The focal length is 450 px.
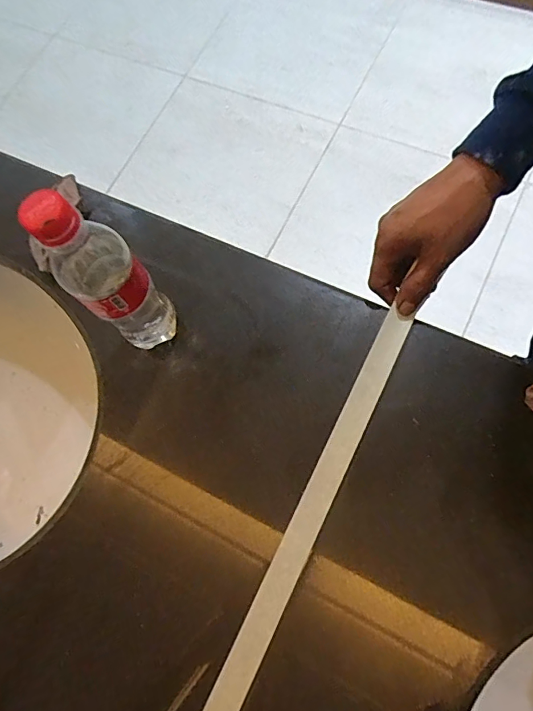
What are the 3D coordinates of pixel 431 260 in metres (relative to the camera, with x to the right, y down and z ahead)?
(0.138, -0.080, 0.375)

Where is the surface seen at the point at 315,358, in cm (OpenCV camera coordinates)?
(4.7, 0.3, 43.3)

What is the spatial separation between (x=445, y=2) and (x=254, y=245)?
1.254m

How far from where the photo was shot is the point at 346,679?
0.361m

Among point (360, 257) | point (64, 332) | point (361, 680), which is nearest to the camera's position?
point (361, 680)

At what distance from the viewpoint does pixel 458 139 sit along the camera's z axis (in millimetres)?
1544

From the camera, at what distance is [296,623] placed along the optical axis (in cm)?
38.4

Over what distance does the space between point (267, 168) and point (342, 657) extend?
1.426 m

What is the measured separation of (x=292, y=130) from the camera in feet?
5.097

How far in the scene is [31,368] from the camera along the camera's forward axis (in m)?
0.608

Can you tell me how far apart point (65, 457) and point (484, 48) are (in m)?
1.922

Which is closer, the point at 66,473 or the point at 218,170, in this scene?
the point at 66,473

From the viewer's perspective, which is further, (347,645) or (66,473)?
(66,473)

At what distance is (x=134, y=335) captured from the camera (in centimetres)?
40.4

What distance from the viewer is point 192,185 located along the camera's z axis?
1452 millimetres

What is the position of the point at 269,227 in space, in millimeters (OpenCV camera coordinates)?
(10, -404, 1413)

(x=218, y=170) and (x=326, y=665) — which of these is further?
(x=218, y=170)

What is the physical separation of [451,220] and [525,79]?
112 mm

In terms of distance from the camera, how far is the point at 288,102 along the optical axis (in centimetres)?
159.7

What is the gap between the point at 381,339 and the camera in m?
0.411

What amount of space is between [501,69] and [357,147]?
2.160 feet

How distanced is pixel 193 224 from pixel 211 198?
10.5 cm

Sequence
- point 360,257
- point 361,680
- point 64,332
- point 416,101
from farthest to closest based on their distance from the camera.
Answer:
point 416,101 → point 360,257 → point 64,332 → point 361,680
